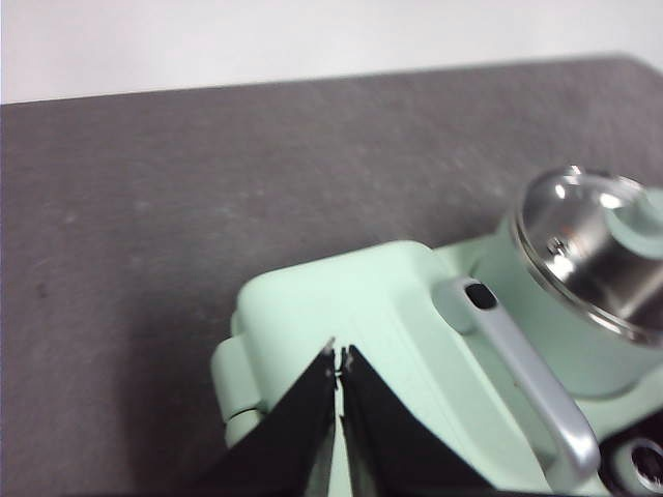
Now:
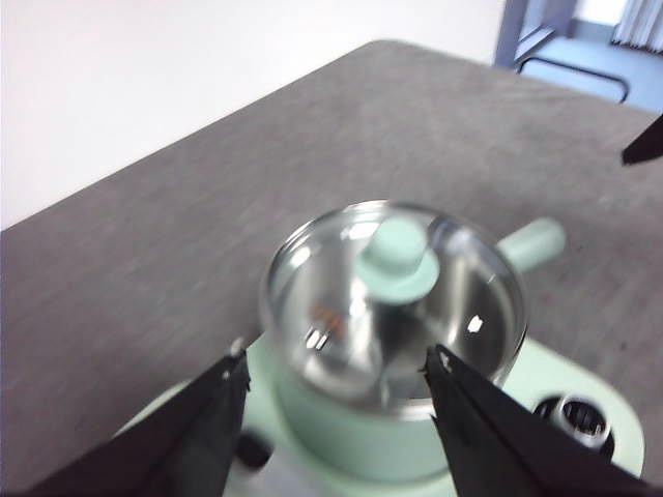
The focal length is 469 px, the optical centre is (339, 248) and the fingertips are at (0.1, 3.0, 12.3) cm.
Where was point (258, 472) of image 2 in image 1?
[483, 312]
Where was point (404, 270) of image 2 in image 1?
[654, 232]
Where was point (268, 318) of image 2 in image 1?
[517, 219]
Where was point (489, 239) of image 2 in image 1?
out of view
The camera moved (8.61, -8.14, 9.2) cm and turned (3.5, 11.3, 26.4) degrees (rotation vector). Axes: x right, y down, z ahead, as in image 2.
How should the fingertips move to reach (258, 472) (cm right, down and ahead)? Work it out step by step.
Match in image 1: (483, 312)
Lens distortion: small
Without the rotation = (483, 312) rotated by (-3.5, -11.3, -26.4) degrees = (409, 289)
Shift in y = 289 − 472 = -183 px
Pixels from centre = 289 − 248 = 41 px
Depth = (focal length × move down − pixels from centre × move ahead) / shift = (469 × (-8.14) − 41 × 9.2) / (-183) = (-3817.66 − 377.2) / (-183) = -4194.86 / (-183) = 22.9 cm
Right of the camera = (x − centre x) × depth / focal length = (258 − 339) × 22.9 / 469 = -4.0 cm
Down from the camera = (y − centre y) × depth / focal length = (472 − 248) × 22.9 / 469 = 10.9 cm
From the fingertips = (right, down, depth) − fingertips = (-4.0, 10.9, 22.9) − (0.1, 3.0, 12.3) = (-4.1, 7.9, 10.6) cm
Would closing now pinch that exact spot? no
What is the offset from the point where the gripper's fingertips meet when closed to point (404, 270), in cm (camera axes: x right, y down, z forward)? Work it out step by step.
Match in image 1: (654, 232)
Lens distortion: small
Without the rotation = (654, 232) rotated by (-3.5, -11.3, -26.4) degrees = (507, 156)
Shift in y = 156 − 270 = -114 px
Pixels from centre = 156 − 248 = -92 px
Depth = (focal length × move down − pixels from centre × move ahead) / shift = (469 × (-8.14) − (-92) × 9.2) / (-114) = (-3817.66 − (-846.4)) / (-114) = -2971.26 / (-114) = 26.1 cm
Right of the camera = (x − centre x) × depth / focal length = (404 − 339) × 26.1 / 469 = 3.6 cm
Down from the camera = (y − centre y) × depth / focal length = (270 − 248) × 26.1 / 469 = 1.2 cm
From the fingertips = (right, down, depth) − fingertips = (3.6, 1.2, 26.1) − (0.1, 3.0, 12.3) = (3.5, -1.8, 13.8) cm
Would closing now pinch that exact spot? no
